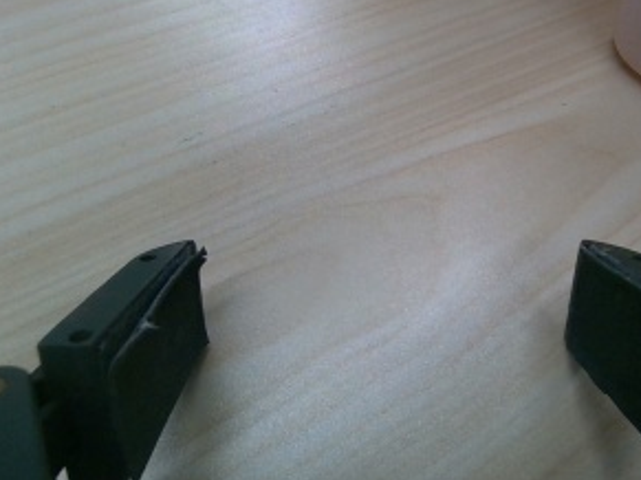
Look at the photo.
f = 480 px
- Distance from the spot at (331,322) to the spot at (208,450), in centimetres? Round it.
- 4 cm
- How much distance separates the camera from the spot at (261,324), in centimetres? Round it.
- 11 cm
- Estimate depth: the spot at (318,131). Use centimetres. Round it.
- 13 cm
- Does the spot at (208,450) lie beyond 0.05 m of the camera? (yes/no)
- Yes
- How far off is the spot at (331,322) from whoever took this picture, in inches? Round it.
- 4 in
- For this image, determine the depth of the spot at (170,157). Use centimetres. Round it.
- 13 cm
